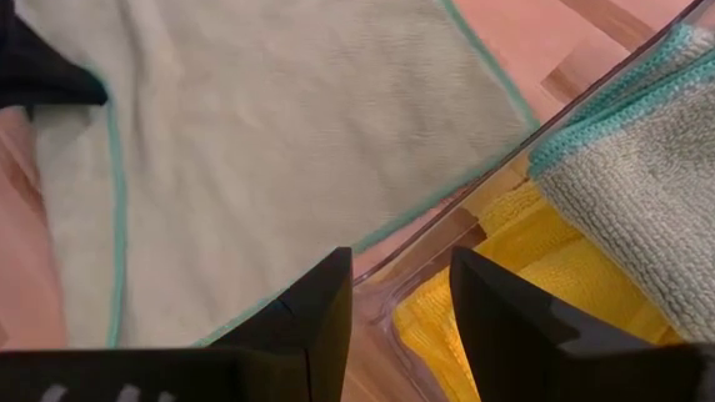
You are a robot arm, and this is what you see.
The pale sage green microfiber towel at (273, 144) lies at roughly 0.28 m from the camera.
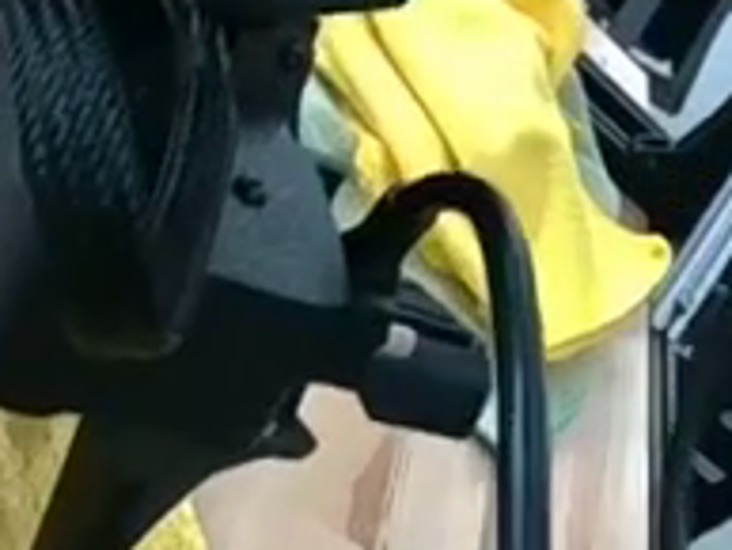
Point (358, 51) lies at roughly 0.55 m from the camera.
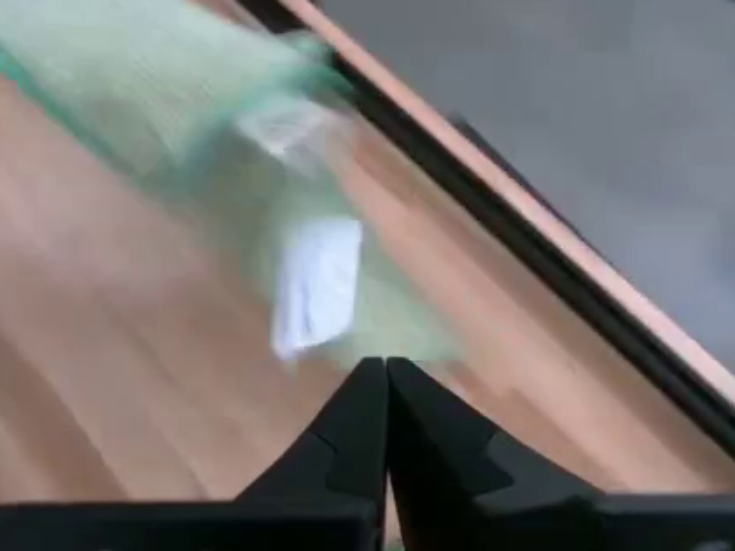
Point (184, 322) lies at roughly 0.42 m from the camera.
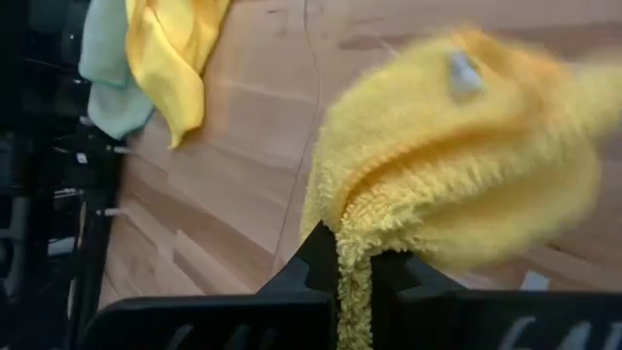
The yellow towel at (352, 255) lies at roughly 0.08 m from the camera.
